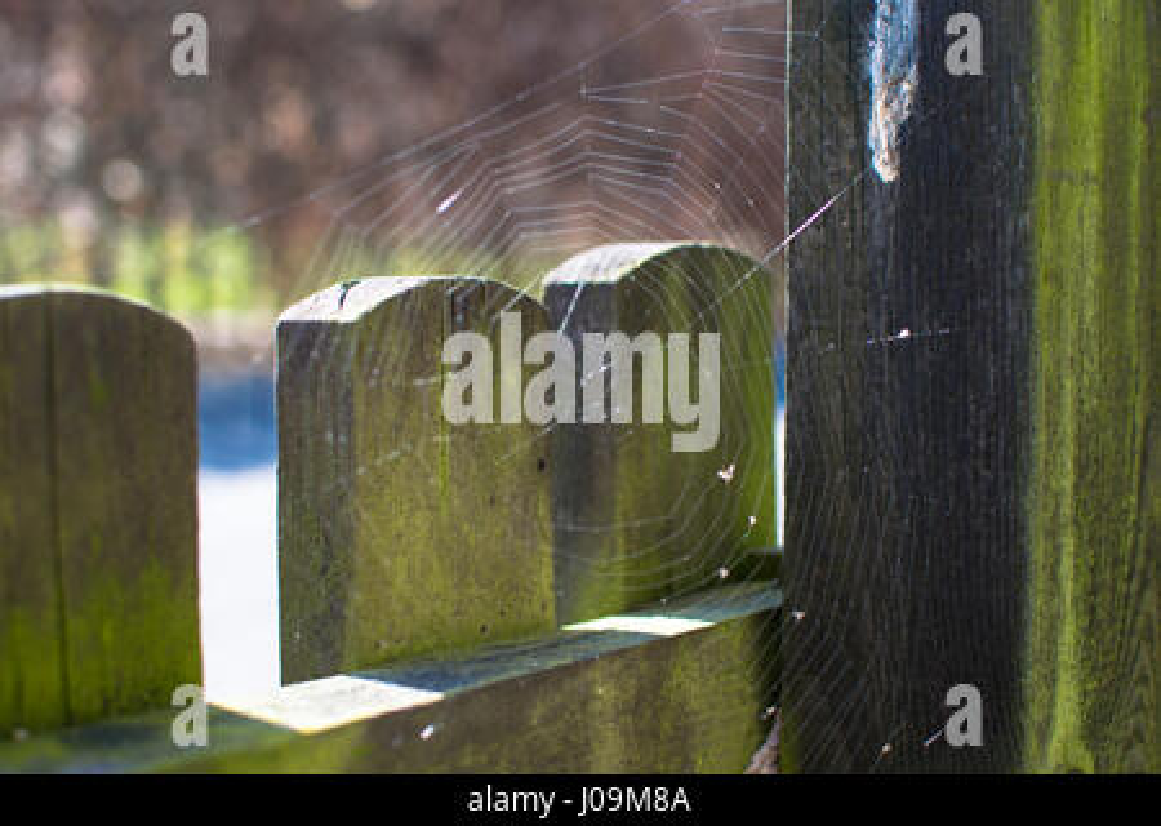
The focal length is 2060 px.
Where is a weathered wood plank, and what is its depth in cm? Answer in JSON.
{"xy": [403, 481], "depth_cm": 77.7}
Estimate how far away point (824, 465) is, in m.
0.894
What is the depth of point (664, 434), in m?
0.919
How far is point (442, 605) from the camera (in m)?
0.800
